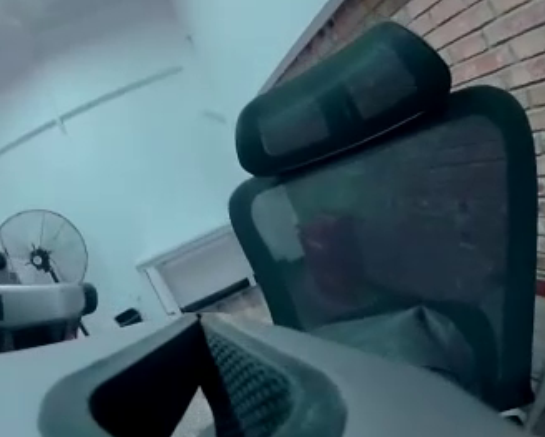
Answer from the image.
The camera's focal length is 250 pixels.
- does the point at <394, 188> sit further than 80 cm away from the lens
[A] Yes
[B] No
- [B]
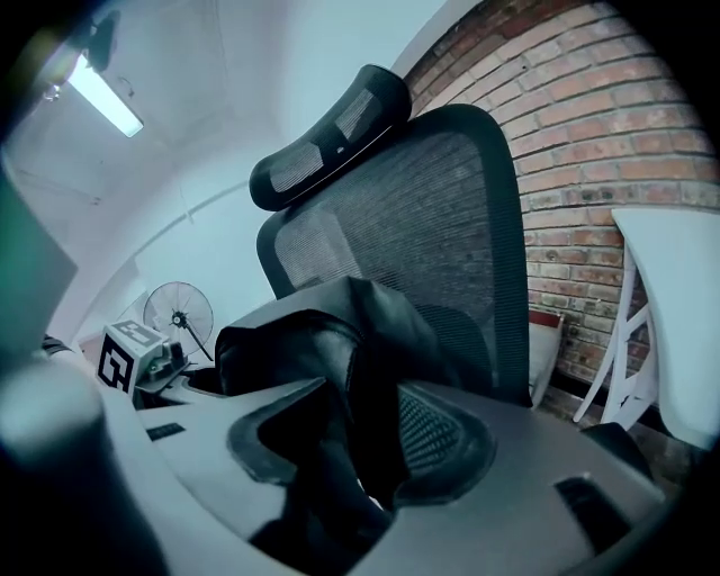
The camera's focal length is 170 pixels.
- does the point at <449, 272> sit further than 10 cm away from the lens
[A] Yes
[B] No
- [A]
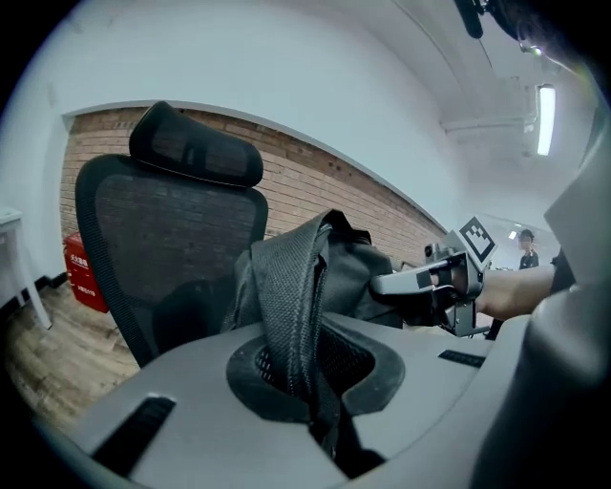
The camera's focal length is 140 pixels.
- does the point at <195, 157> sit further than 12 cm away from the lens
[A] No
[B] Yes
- [B]
